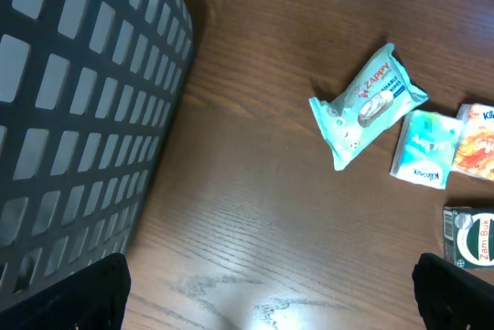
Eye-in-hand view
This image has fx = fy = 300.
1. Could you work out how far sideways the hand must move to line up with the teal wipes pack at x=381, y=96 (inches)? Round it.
Right by 4 in
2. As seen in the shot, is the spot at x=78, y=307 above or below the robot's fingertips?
Below
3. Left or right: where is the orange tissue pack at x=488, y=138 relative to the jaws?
Right
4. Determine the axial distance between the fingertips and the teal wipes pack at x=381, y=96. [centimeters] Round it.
Approximately 23 cm
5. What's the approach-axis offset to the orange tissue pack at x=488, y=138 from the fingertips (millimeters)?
Approximately 208 mm
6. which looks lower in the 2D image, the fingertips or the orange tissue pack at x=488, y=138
The fingertips
